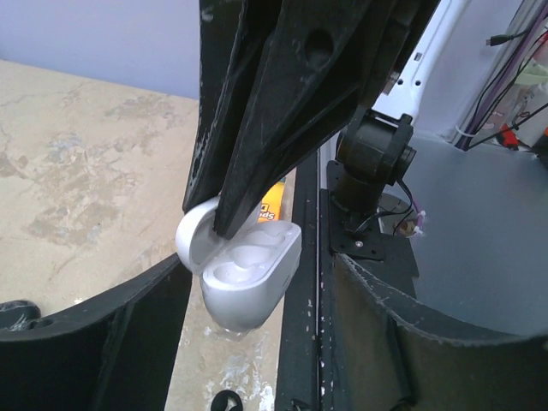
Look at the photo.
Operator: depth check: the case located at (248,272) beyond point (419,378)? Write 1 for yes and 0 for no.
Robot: 1
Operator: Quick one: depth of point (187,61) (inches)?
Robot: Estimated at 25.4 in.
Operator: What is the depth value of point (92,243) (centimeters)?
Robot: About 36.7 cm.
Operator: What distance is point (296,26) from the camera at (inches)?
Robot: The depth is 3.3 in.
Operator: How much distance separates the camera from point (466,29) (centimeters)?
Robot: Depth: 56.9 cm.
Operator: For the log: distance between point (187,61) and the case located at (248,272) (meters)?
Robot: Roughly 0.633 m.
